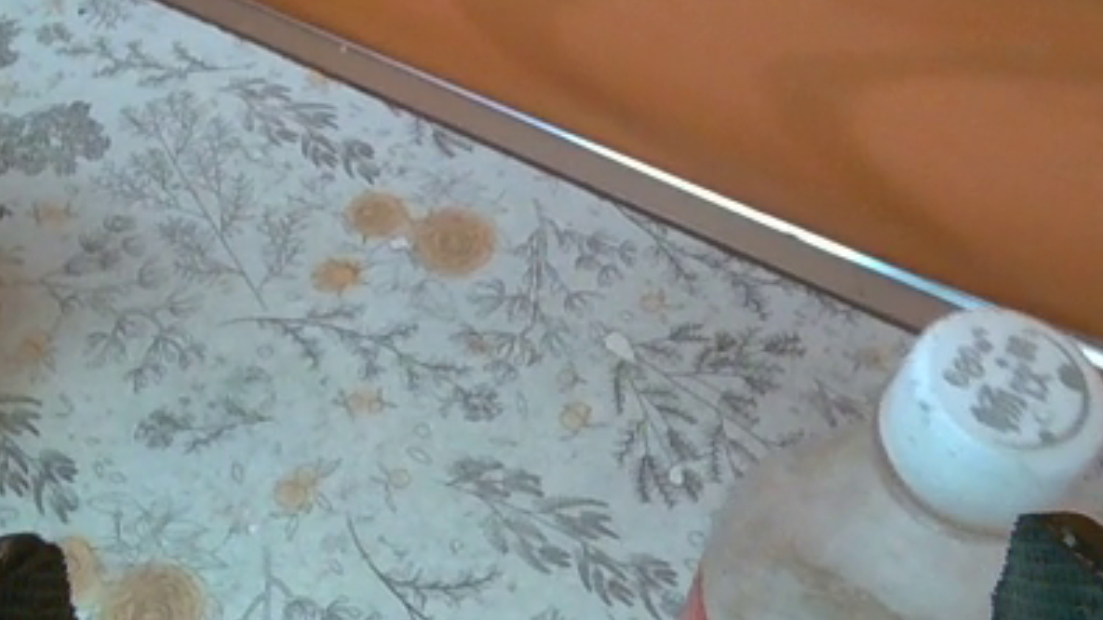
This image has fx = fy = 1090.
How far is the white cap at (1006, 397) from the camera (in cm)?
16.9
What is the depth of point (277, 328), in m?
0.476
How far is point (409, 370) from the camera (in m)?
0.463
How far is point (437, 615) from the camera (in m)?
0.394
